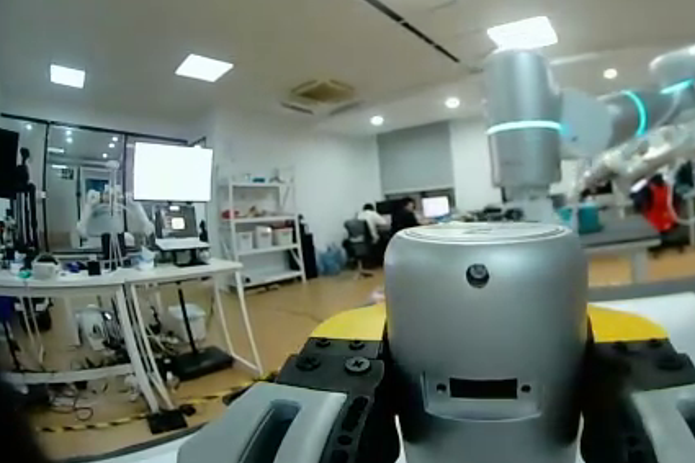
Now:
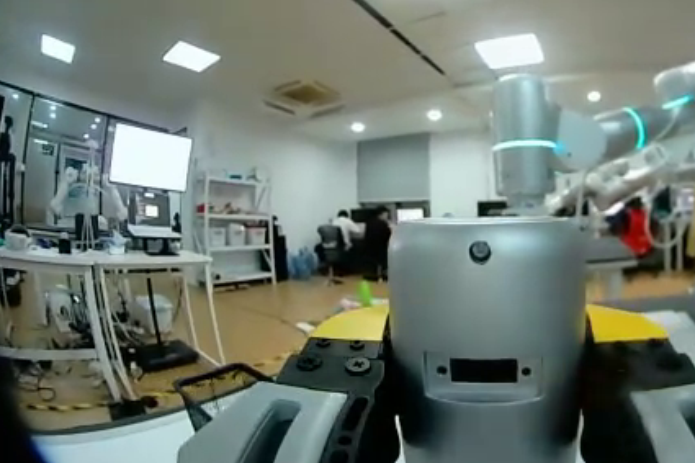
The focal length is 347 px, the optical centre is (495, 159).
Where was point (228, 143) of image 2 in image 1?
[248, 147]
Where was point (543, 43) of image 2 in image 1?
[556, 25]
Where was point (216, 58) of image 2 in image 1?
[229, 66]
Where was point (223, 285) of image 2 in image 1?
[253, 288]
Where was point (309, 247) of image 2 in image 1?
[337, 243]
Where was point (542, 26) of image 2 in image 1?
[552, 10]
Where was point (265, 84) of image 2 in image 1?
[281, 86]
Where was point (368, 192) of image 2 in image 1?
[392, 183]
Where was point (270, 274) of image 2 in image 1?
[300, 272]
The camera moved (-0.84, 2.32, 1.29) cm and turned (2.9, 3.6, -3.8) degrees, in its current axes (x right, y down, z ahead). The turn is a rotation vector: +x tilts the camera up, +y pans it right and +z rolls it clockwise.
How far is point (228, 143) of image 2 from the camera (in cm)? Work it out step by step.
In image 1: (248, 147)
Lens distortion: too large to triangulate
Depth by eye ≈ 385.7 cm
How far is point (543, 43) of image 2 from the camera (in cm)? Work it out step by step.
In image 1: (556, 25)
Lens distortion: too large to triangulate
Depth by eye ≈ 328.0 cm
